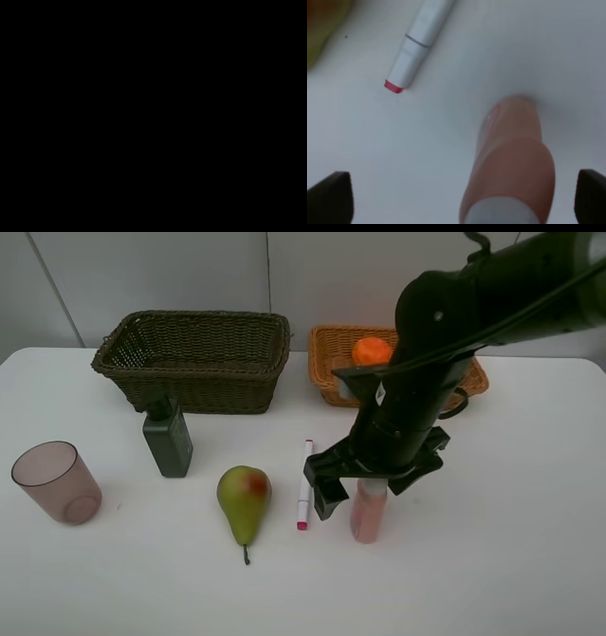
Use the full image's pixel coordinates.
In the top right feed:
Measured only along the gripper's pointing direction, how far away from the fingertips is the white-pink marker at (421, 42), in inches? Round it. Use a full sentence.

Counting only the direction the gripper points, the white-pink marker at (421, 42) is ahead of the jaw tips by 3 inches.

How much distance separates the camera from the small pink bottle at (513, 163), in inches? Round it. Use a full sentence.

The small pink bottle at (513, 163) lies at roughly 4 inches from the camera.

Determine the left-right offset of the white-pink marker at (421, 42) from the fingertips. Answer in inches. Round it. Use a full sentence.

The horizontal offset in the image from the tool tip to the white-pink marker at (421, 42) is 1 inch left.

